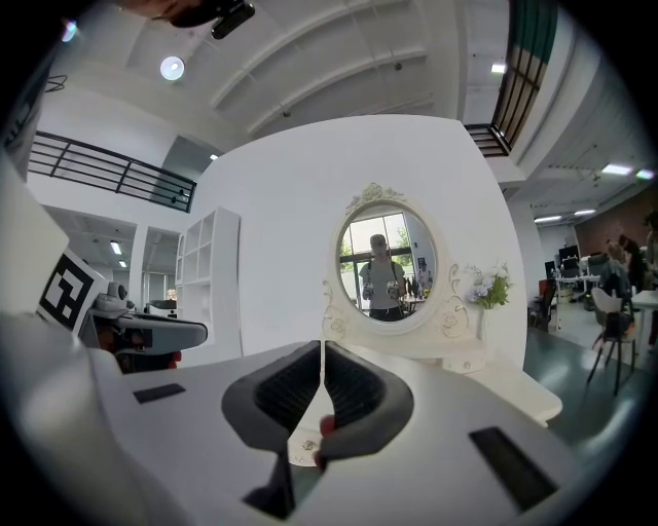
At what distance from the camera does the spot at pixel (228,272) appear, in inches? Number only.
45.0

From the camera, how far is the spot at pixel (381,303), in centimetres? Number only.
66.4

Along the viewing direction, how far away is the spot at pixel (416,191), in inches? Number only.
24.9

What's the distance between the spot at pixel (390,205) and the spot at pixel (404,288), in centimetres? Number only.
39.2

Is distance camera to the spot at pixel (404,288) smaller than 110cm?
Yep.

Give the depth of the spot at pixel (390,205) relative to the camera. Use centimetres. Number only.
69.1

